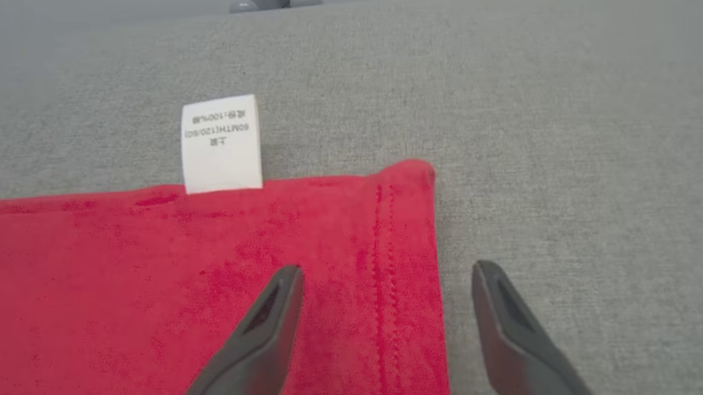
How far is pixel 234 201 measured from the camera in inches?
5.58

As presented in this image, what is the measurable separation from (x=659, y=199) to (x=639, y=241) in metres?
0.019

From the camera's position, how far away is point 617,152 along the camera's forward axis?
14.1 centimetres

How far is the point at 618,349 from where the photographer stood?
100mm

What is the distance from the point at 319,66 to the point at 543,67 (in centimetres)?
9.8

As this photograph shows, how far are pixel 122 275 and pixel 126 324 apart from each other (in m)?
0.019

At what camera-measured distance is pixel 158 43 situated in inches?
9.56

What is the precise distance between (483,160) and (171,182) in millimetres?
113

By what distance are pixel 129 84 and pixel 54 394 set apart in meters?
0.151

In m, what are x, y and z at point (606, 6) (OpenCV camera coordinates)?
(0.125, -0.094, 0.205)

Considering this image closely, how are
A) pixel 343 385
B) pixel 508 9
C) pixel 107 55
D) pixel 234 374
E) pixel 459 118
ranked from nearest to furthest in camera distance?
1. pixel 234 374
2. pixel 343 385
3. pixel 459 118
4. pixel 508 9
5. pixel 107 55

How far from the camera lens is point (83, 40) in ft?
0.858

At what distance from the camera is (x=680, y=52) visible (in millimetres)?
173

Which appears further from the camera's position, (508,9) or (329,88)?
(508,9)

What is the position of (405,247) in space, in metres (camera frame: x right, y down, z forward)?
(0.016, 0.015, 0.121)

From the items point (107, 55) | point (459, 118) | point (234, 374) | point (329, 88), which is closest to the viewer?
point (234, 374)

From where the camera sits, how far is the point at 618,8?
0.203 meters

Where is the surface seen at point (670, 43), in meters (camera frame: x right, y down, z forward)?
(0.139, -0.068, 0.178)

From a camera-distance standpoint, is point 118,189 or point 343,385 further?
point 118,189

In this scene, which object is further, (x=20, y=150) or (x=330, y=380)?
(x=20, y=150)

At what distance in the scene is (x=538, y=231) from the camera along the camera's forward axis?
4.92 inches

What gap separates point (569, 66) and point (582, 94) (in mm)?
19

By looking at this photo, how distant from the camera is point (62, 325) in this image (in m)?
0.124
